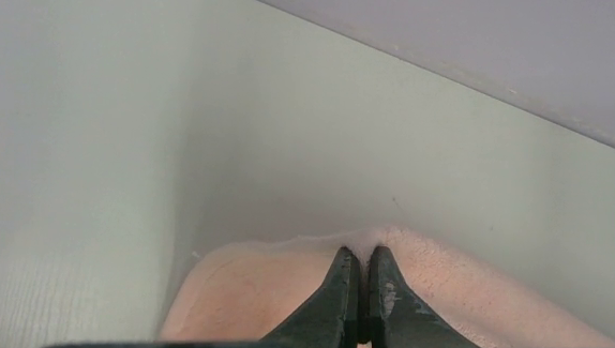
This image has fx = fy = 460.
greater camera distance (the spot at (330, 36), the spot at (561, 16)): spot at (330, 36)
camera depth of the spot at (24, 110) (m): 0.353
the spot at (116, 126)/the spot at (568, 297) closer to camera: spot at (116, 126)
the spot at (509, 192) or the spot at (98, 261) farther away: spot at (509, 192)
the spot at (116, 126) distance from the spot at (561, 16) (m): 0.369
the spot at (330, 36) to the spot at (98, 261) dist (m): 0.280
